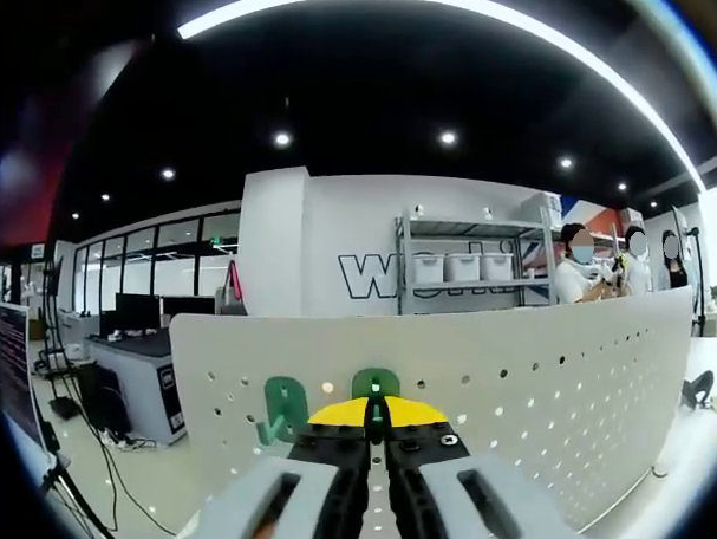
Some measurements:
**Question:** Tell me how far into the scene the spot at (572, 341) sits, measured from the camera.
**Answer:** I'd estimate 12.1 centimetres.

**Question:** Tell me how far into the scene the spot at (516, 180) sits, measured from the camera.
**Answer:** I'd estimate 275.4 centimetres.

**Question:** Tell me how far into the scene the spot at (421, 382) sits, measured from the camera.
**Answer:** I'd estimate 12.5 centimetres.

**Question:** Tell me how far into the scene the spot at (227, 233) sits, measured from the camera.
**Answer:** I'd estimate 319.0 centimetres.

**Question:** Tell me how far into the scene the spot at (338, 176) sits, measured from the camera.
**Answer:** I'd estimate 277.2 centimetres.

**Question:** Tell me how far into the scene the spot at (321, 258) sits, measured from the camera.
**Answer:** I'd estimate 263.0 centimetres.

